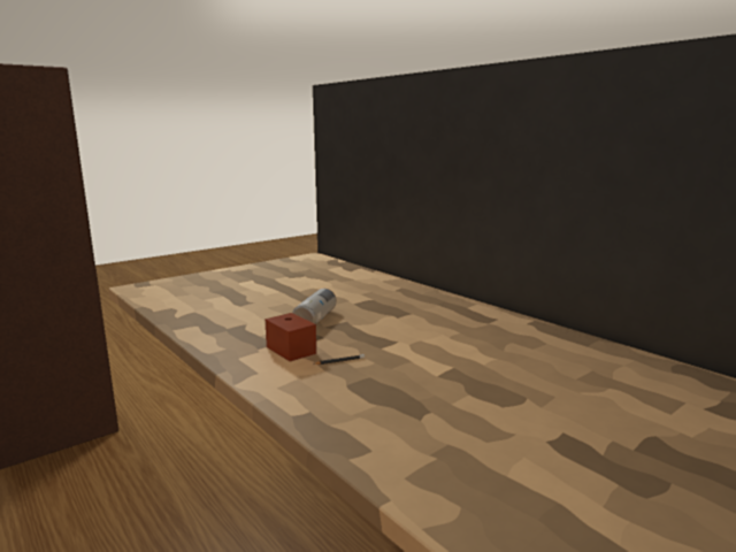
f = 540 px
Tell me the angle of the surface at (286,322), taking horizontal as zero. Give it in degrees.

1

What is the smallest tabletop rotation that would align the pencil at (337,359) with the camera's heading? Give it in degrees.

71

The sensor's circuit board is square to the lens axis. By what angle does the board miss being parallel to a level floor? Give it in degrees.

75

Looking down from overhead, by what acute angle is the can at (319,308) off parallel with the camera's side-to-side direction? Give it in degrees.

73

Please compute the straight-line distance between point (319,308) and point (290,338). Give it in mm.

180

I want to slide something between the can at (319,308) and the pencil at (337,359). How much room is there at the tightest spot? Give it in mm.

159

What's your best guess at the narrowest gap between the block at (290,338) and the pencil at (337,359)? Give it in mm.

39

